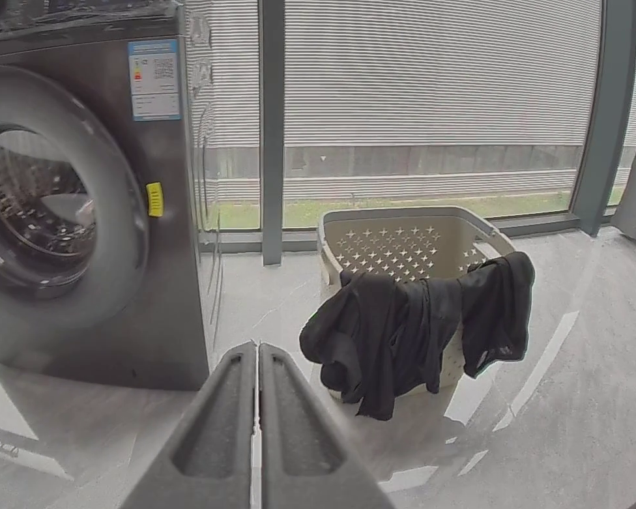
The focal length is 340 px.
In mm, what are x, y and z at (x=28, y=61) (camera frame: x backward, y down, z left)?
(-301, -247, 395)

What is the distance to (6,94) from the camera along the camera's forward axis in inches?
11.79

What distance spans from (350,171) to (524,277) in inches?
29.52

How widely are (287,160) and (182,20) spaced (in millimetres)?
799

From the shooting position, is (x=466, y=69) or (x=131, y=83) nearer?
(x=131, y=83)

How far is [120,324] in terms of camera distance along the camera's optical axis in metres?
0.574

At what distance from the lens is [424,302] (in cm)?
56.2

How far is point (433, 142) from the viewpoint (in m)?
1.202

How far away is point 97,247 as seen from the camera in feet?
1.514

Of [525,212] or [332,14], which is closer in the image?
[332,14]

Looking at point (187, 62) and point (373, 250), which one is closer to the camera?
point (187, 62)

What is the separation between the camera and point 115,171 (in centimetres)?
38.1

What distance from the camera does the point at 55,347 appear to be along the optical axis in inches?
23.32

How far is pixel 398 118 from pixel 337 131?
225mm

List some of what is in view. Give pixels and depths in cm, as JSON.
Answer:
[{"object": "machine", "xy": [53, 189], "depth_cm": 48.5}, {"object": "basket", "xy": [403, 247], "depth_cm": 83.4}, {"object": "clothes", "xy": [416, 331], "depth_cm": 56.5}]

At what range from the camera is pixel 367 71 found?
1014 millimetres

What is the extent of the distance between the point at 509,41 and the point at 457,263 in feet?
2.934

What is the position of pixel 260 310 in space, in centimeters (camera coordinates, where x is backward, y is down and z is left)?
(-97.7, 16.4, 16.1)
